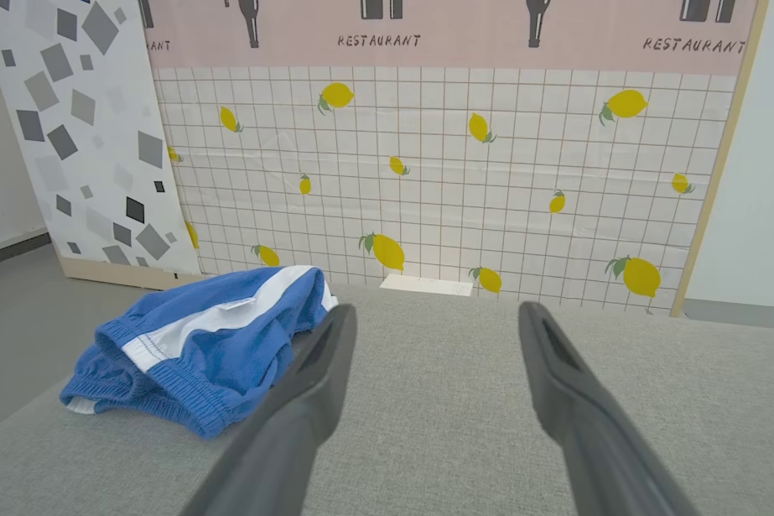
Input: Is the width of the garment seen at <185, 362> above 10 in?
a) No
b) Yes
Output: a
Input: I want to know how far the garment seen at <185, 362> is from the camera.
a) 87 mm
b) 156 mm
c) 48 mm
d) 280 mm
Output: d
